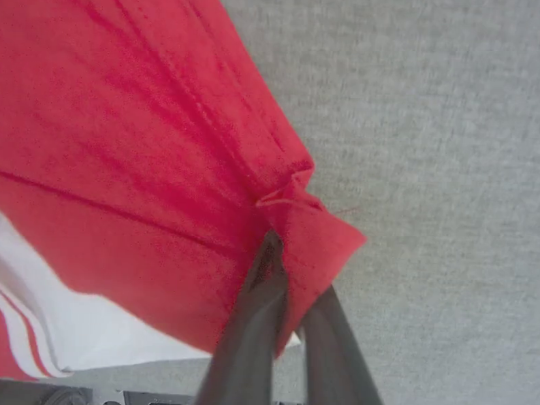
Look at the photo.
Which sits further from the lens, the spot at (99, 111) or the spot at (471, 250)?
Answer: spot at (471, 250)
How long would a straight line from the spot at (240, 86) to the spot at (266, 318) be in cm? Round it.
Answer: 6
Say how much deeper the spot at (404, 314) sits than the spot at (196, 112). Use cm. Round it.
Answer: 4
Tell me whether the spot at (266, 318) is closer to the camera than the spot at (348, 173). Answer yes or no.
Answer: yes
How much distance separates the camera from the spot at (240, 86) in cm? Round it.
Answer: 10
